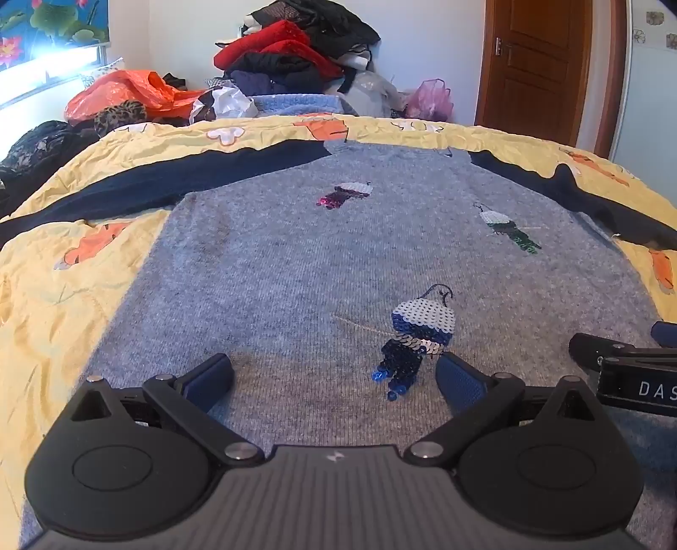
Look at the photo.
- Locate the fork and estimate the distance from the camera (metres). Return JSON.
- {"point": null, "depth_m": null}
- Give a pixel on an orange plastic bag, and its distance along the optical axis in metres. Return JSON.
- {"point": [123, 93], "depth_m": 0.62}
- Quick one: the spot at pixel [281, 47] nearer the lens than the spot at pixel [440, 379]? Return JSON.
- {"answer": false}
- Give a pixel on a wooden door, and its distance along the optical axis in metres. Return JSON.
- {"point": [538, 64], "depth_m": 1.52}
